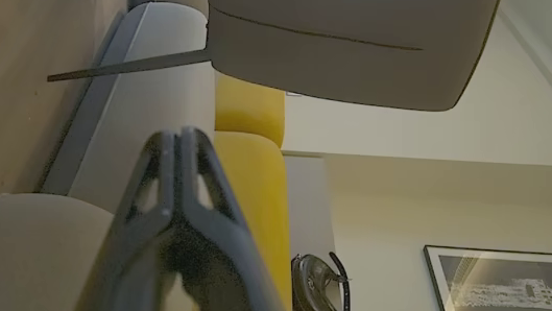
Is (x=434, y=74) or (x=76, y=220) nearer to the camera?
(x=76, y=220)

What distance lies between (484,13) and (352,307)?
1.854m

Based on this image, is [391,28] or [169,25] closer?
[391,28]

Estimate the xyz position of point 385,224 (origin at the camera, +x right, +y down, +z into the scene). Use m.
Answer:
(0.560, 0.352, 2.896)

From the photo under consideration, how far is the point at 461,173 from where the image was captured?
289.0cm

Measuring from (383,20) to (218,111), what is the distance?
1409 mm

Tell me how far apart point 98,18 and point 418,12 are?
100.6cm

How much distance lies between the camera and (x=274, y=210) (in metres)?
1.992

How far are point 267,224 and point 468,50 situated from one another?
108.1 centimetres

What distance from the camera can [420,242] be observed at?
284.0 cm

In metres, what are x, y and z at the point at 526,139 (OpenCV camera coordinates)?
(1.327, -0.102, 2.987)

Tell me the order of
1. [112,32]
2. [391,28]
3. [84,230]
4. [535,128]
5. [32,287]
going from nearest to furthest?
[32,287], [84,230], [391,28], [112,32], [535,128]

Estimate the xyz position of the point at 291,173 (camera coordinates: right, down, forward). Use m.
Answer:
(0.069, 0.085, 2.646)

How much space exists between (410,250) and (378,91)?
185.3 centimetres

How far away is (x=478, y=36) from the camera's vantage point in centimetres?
97.8

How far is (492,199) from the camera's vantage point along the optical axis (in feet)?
9.936

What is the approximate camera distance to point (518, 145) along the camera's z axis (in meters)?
2.941

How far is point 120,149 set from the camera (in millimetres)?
1190

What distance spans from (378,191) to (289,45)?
200.9 centimetres

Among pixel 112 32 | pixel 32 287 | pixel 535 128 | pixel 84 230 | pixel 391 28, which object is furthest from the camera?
pixel 535 128

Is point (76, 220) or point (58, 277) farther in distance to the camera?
point (76, 220)

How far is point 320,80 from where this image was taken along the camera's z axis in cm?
112.5

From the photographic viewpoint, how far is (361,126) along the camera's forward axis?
115.22 inches
